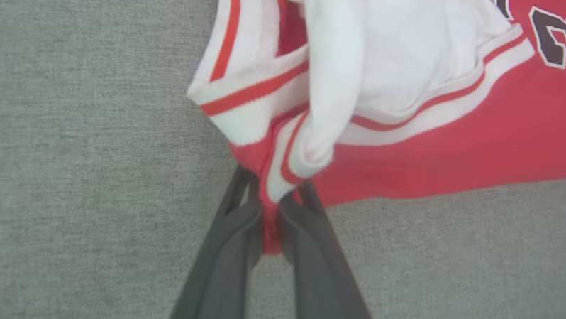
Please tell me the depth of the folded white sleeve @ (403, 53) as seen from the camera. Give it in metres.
0.111 metres.
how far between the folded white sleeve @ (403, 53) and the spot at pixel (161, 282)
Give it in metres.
0.132 metres.
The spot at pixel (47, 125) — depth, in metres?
0.146 metres.
